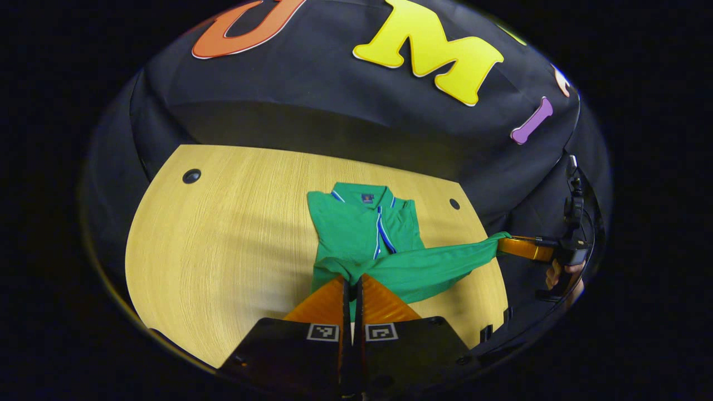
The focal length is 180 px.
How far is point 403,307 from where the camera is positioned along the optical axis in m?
0.084

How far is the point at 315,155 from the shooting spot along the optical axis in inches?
18.93
